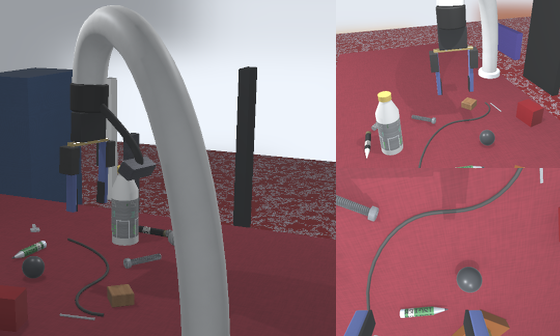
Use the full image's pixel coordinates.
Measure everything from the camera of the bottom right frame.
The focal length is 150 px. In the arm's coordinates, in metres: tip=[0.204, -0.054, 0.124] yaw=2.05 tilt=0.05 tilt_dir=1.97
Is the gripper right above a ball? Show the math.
Ball: at (469, 279)
Spot straight below the gripper: (421, 239)
Error right in the image ~ 0.069 m
Error up in the image ~ -0.051 m
Image right, in the arm's axes = (cos(yaw), sin(yaw)) = (cos(2.05), sin(2.05)) = (-0.461, 0.887)
Image up, in the arm's axes = (-sin(yaw), cos(yaw)) = (-0.887, -0.461)
Move = error right * image right + error up * image up = 0.069 * (-0.461, 0.887) + (-0.051) * (-0.887, -0.461) = (0.013, 0.085) m
Target = tip + move = (0.204, -0.054) + (0.013, 0.085) = (0.217, 0.031) m
Distance to move = sqrt(0.013**2 + 0.085**2) = 0.086 m
Lined up (within 0.02 m)? 0.086 >= 0.02, so no
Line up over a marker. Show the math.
Marker: at (420, 311)
Spot straight below the gripper: (421, 239)
Error right in the image ~ -0.006 m
Error up in the image ~ -0.148 m
Image right, in the arm's axes = (cos(yaw), sin(yaw)) = (cos(2.05), sin(2.05)) = (-0.461, 0.887)
Image up, in the arm's axes = (-sin(yaw), cos(yaw)) = (-0.887, -0.461)
Move = error right * image right + error up * image up = -0.006 * (-0.461, 0.887) + (-0.148) * (-0.887, -0.461) = (0.134, 0.063) m
Target = tip + move = (0.204, -0.054) + (0.134, 0.063) = (0.338, 0.009) m
Distance to move = sqrt(0.134**2 + 0.063**2) = 0.148 m
Already lined up (within 0.02 m)? 0.148 >= 0.02, so no
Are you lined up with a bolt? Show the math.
Bolt: at (345, 203)
Spot straight below the gripper: (421, 239)
Error right in the image ~ -0.089 m
Error up in the image ~ 0.059 m
Image right, in the arm's axes = (cos(yaw), sin(yaw)) = (cos(2.05), sin(2.05)) = (-0.461, 0.887)
Image up, in the arm's axes = (-sin(yaw), cos(yaw)) = (-0.887, -0.461)
Move = error right * image right + error up * image up = -0.089 * (-0.461, 0.887) + 0.059 * (-0.887, -0.461) = (-0.011, -0.106) m
Target = tip + move = (0.204, -0.054) + (-0.011, -0.106) = (0.193, -0.160) m
Distance to move = sqrt((-0.011)**2 + (-0.106)**2) = 0.107 m
Lined up (within 0.02 m)? 0.107 >= 0.02, so no
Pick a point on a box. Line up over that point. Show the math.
Box: at (492, 324)
Spot straight below the gripper: (421, 239)
Error right in the image ~ 0.134 m
Error up in the image ~ -0.185 m
Image right, in the arm's axes = (cos(yaw), sin(yaw)) = (cos(2.05), sin(2.05)) = (-0.461, 0.887)
Image up, in the arm's axes = (-sin(yaw), cos(yaw)) = (-0.887, -0.461)
Move = error right * image right + error up * image up = 0.134 * (-0.461, 0.887) + (-0.185) * (-0.887, -0.461) = (0.102, 0.204) m
Target = tip + move = (0.204, -0.054) + (0.102, 0.204) = (0.306, 0.150) m
Distance to move = sqrt(0.102**2 + 0.204**2) = 0.228 m
Already lined up (within 0.02 m)? 0.228 >= 0.02, so no
